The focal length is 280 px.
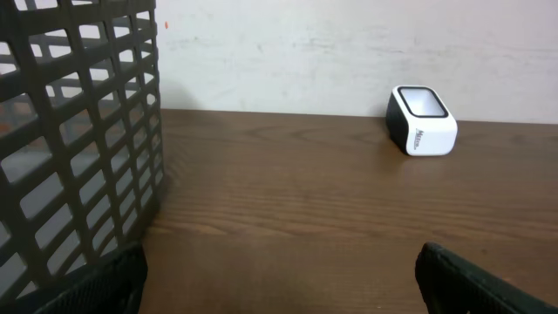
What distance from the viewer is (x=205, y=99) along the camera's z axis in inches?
24.07

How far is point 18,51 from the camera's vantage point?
12.8 cm

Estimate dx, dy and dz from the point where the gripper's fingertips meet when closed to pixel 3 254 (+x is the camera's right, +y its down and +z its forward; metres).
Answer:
(-0.129, 0.012, 0.036)

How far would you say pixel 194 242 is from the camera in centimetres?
30.9

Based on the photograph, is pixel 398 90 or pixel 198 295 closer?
pixel 198 295

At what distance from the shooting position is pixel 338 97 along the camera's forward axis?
2.001 ft

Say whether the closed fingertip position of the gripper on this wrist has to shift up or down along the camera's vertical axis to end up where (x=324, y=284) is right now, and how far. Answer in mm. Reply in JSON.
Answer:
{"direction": "down", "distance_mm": 89}

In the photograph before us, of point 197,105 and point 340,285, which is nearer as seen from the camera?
point 340,285

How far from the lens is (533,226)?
35.4cm

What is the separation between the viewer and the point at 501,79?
0.59 meters

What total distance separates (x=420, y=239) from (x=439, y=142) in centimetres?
22.1

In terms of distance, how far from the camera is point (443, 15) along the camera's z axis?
527 millimetres

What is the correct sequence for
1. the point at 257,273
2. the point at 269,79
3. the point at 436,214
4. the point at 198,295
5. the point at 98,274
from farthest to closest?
the point at 269,79
the point at 436,214
the point at 257,273
the point at 198,295
the point at 98,274

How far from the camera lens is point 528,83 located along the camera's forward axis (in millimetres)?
595

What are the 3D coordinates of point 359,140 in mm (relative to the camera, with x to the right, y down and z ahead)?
(147, -31, 529)

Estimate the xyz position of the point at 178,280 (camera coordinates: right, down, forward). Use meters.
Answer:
(-0.098, 0.117, 0.268)

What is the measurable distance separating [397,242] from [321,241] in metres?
0.09

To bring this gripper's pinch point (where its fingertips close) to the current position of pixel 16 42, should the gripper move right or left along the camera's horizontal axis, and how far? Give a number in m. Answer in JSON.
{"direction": "left", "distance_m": 0.118}

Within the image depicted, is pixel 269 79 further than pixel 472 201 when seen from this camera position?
Yes

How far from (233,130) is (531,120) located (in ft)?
2.21

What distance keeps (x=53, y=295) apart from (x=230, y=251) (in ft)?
0.82

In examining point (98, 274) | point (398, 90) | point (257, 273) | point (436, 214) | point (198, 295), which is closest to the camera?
point (98, 274)

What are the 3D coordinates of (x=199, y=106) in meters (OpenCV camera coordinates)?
(-0.179, -0.111, 0.620)

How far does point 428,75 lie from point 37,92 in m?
0.63

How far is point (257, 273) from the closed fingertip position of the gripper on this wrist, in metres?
0.20

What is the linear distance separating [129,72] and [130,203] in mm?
124

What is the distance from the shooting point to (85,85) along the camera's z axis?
0.18 metres
